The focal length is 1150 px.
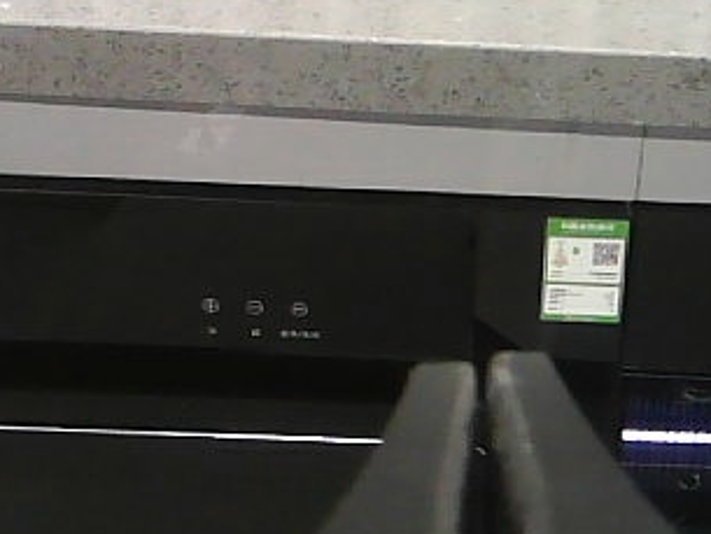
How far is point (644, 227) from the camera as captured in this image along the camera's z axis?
2.025ft

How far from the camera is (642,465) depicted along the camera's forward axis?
0.698 meters

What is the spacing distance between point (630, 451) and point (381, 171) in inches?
9.13

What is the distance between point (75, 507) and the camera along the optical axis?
737mm

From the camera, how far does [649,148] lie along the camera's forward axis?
22.87 inches

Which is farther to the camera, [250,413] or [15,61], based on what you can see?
[250,413]

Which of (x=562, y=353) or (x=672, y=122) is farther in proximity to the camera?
(x=562, y=353)

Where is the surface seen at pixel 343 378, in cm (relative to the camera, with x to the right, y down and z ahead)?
(-0.6, 6.4, 68.7)

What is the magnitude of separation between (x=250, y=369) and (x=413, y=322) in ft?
0.327

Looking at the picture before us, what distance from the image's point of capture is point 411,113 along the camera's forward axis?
587 millimetres

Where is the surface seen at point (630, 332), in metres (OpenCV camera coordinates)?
(0.154, 0.037, 0.651)

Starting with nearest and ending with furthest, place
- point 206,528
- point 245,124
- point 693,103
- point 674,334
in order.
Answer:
point 693,103
point 245,124
point 674,334
point 206,528

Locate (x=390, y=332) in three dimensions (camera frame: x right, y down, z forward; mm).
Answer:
(20, 37, 668)

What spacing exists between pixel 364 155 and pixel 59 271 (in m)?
0.184

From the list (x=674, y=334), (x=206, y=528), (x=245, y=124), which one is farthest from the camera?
(x=206, y=528)

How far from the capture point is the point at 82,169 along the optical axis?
2.068ft

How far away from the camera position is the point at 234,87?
58.9cm

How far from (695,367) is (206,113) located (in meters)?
0.307

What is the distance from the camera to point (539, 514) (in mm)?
91

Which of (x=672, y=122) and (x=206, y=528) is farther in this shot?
(x=206, y=528)

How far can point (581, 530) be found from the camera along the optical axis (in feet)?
0.285

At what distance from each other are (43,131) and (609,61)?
0.292 metres

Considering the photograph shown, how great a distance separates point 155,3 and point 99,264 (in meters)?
0.147
